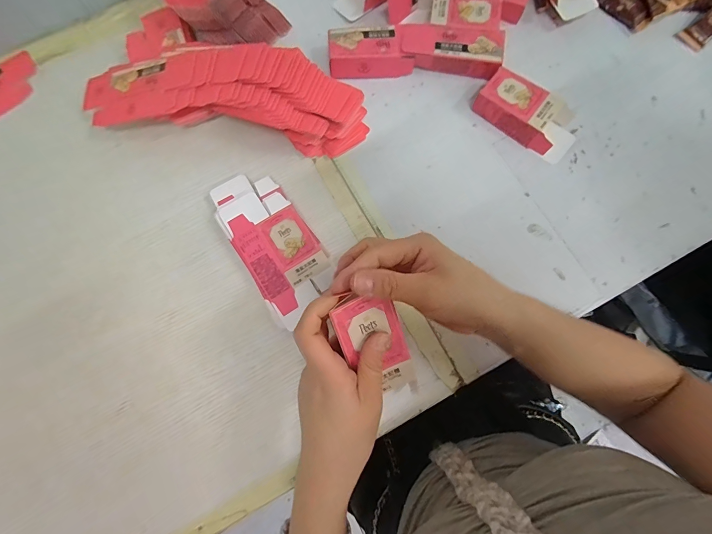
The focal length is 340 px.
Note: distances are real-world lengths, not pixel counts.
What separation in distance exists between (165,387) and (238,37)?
1.433 ft

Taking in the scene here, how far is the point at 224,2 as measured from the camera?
0.404 metres

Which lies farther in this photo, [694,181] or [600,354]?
[694,181]

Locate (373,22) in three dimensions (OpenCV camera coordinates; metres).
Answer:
(0.025, -0.354, 0.485)

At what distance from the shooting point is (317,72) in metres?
0.388

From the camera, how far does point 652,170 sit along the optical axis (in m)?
0.421

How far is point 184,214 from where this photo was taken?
1.383 ft

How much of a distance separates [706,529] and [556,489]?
76 millimetres

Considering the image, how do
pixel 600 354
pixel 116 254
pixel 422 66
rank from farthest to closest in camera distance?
pixel 422 66, pixel 116 254, pixel 600 354

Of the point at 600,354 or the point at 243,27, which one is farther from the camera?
the point at 243,27

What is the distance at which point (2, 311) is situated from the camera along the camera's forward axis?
0.385 metres

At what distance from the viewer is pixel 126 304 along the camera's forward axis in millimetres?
397

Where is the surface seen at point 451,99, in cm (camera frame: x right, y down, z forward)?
(12.7, -22.3, 44.6)

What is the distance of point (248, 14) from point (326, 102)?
0.169 m

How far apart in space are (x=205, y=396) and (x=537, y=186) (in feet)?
1.533

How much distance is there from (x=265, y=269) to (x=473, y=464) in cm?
29.5

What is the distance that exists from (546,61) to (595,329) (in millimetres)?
379

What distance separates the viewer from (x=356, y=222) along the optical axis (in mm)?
413

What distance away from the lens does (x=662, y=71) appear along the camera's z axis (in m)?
0.439

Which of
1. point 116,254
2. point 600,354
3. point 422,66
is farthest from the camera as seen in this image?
point 422,66

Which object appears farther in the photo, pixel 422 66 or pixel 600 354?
pixel 422 66

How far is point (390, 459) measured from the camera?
0.445 m

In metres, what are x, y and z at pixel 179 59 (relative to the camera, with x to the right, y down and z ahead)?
(-0.213, -0.251, 0.406)
